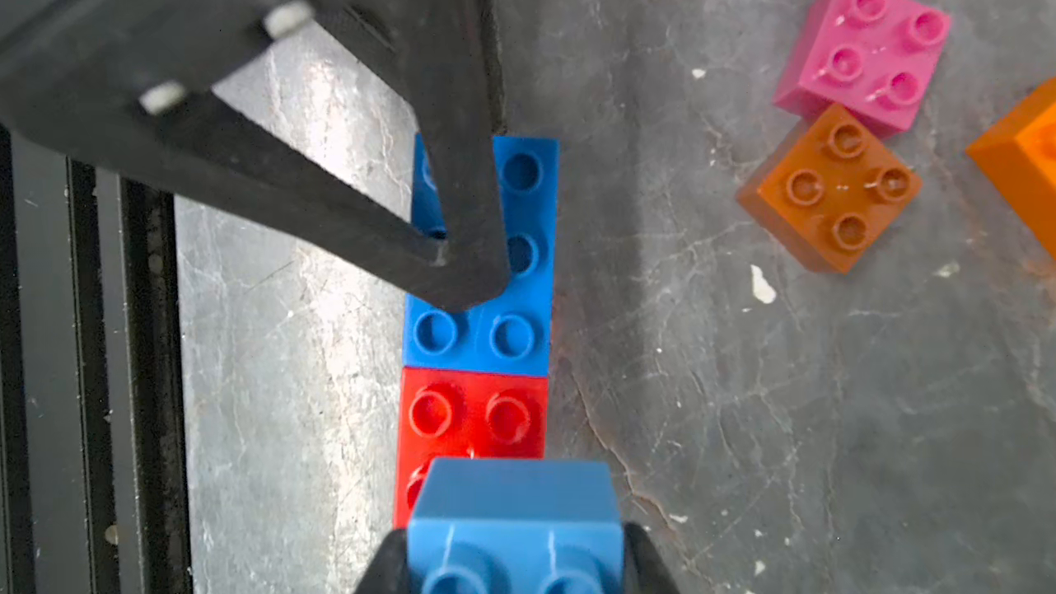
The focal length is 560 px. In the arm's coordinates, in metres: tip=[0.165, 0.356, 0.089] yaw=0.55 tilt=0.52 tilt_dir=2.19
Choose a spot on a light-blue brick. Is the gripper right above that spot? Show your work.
Light-blue brick: pixel (516, 569)
Where the gripper would land: (515, 555)
Gap right in the picture ~ 0.000 m
Gap up in the picture ~ 0.006 m, after correcting for the viewing angle (in raw pixels, the point is below the landing spot)
Picture right, in the arm's axes = (cos(yaw), sin(yaw)) = (cos(0.55), sin(0.55)) = (0.853, 0.523)
Picture up, in the arm's axes = (-sin(yaw), cos(yaw)) = (-0.523, 0.853)
Move = gap right * picture right + gap up * picture up = 0.000 * (0.853, 0.523) + 0.006 * (-0.523, 0.853) = (-0.003, 0.005) m
Target = tip + move = (0.165, 0.356) + (-0.003, 0.005) = (0.162, 0.361) m
Length of the move = sqrt((-0.003)**2 + 0.005**2) = 0.006 m
Lined up (within 0.02 m)? 0.006 < 0.02, so yes
